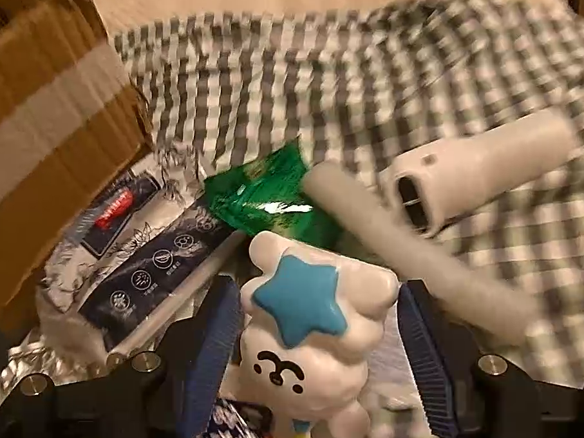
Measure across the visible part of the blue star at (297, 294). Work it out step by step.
Actual size ≈ 2.7 cm
Edge pixels: (287, 253), (308, 334)
Size in pixels = √((308 - 287)² + (334 - 253)²) = 84 px
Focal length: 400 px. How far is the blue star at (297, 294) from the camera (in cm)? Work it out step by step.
Depth = focal length · actual size / size in pixels = 400 · 2.7 / 84 = 12.9 cm
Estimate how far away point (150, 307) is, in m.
0.18
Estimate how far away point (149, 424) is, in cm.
6.1
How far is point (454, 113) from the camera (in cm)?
23.3
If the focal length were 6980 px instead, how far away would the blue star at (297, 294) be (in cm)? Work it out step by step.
Depth = focal length · actual size / size in pixels = 6980 · 2.7 / 84 = 224.4 cm
